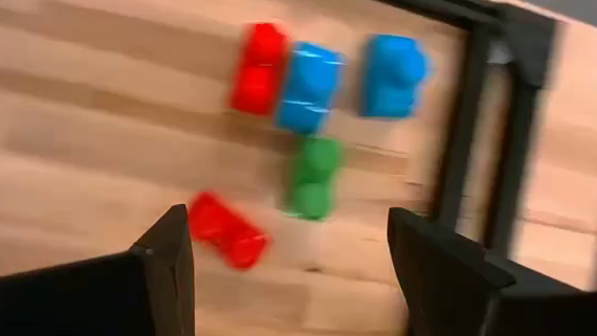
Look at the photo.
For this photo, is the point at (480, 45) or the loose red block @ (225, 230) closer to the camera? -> the loose red block @ (225, 230)
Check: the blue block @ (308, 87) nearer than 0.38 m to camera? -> yep
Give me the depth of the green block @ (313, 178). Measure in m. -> 0.243 m
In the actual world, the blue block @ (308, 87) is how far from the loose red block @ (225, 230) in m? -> 0.115 m
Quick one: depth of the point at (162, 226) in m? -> 0.082 m
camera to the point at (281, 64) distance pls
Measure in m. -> 0.238 m
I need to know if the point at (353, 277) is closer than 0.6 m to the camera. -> yep
